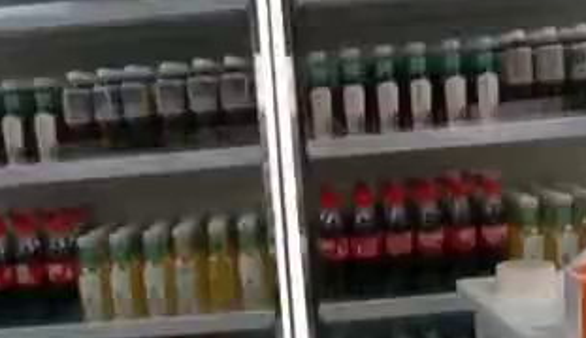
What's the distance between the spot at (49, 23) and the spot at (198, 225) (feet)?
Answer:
around 1.8 feet
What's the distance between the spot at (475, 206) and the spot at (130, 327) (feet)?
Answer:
around 2.6 feet
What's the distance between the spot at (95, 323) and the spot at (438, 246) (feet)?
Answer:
around 2.5 feet
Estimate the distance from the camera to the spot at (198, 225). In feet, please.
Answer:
around 4.7 feet
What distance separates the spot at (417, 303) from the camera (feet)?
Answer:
around 4.3 feet
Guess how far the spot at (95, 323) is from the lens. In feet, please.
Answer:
around 4.4 feet
